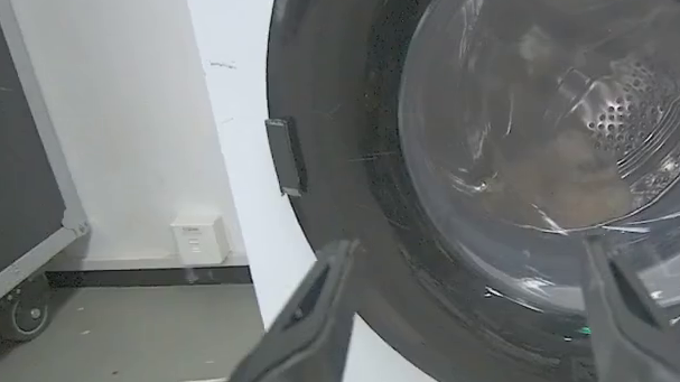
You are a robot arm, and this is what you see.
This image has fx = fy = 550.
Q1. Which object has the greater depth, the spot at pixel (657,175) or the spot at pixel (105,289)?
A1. The spot at pixel (105,289).

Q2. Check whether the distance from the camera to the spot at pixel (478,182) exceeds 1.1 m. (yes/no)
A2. No.

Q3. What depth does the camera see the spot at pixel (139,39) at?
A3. Approx. 1.081 m.

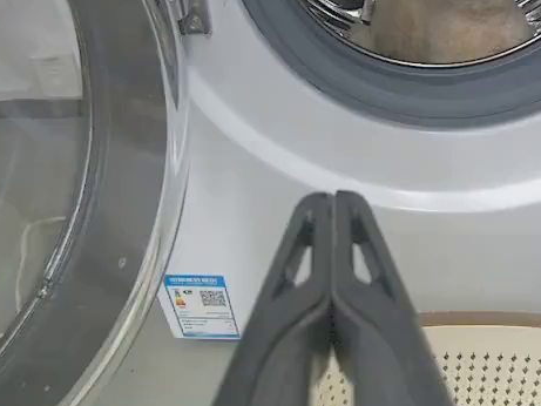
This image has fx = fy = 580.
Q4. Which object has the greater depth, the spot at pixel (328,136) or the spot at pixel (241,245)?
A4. The spot at pixel (241,245).

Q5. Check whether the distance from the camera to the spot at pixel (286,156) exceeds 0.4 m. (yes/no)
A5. Yes.

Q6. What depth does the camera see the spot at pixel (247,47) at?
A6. Approx. 0.454 m.

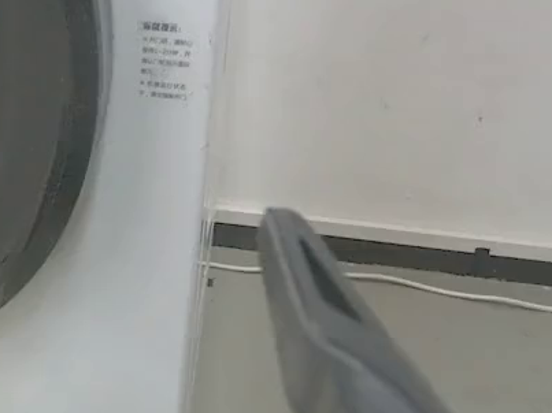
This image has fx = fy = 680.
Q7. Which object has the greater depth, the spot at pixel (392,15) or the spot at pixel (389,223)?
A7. The spot at pixel (389,223).

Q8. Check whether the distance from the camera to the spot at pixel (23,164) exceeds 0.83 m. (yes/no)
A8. No.

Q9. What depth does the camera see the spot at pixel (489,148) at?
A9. Approx. 0.995 m.

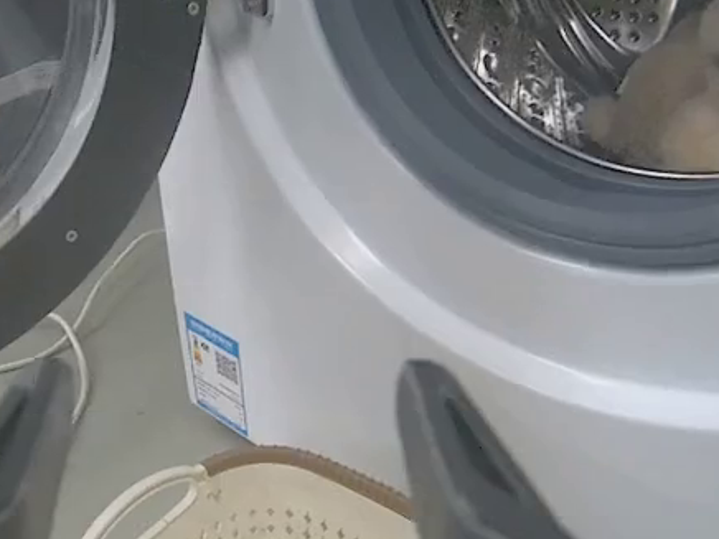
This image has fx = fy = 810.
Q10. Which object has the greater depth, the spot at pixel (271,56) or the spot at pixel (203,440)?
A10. The spot at pixel (203,440).

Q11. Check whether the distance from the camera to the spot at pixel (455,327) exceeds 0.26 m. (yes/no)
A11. Yes.

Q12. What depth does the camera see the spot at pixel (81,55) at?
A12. Approx. 0.431 m.

